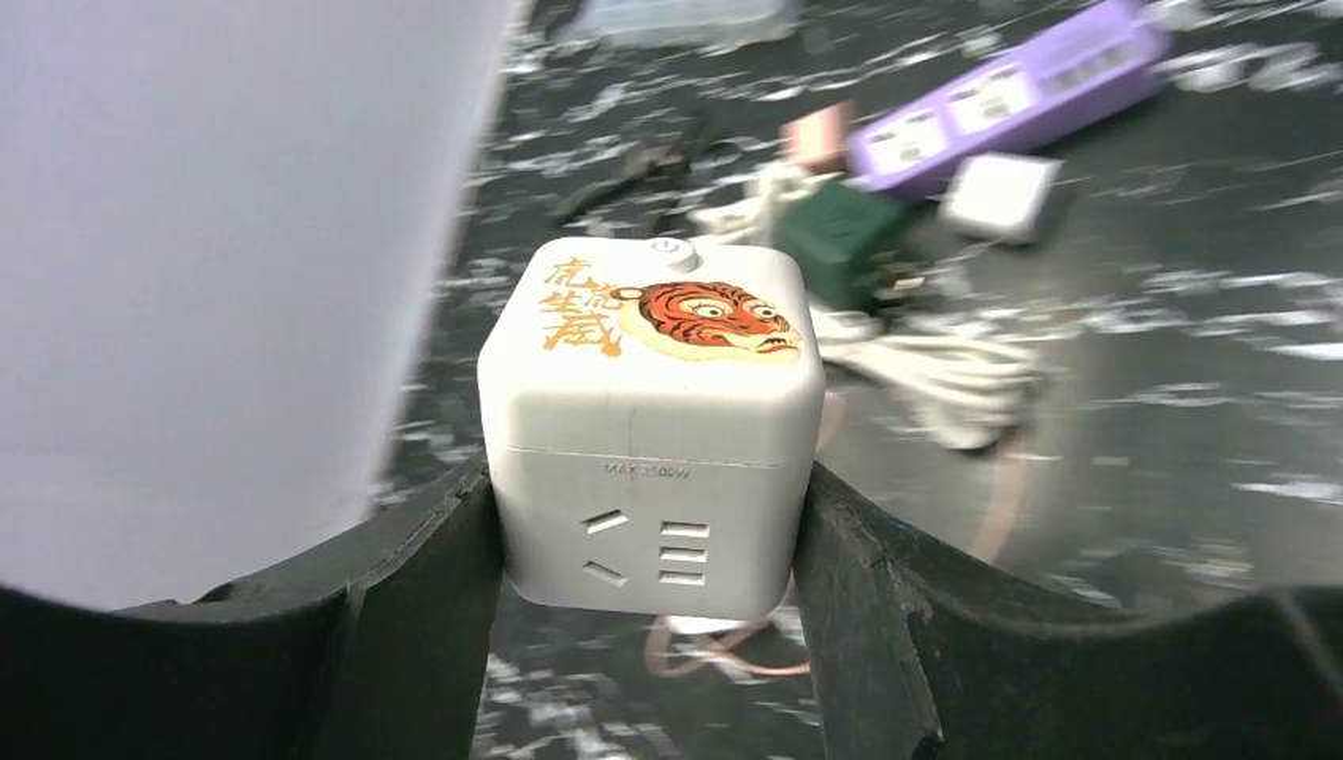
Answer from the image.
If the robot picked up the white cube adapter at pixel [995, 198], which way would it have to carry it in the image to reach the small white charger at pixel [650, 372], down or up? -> Down
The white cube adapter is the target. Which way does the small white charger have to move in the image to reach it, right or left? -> Right
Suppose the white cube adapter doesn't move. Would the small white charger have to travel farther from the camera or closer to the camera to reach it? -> Farther
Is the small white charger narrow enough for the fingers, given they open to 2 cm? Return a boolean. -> False
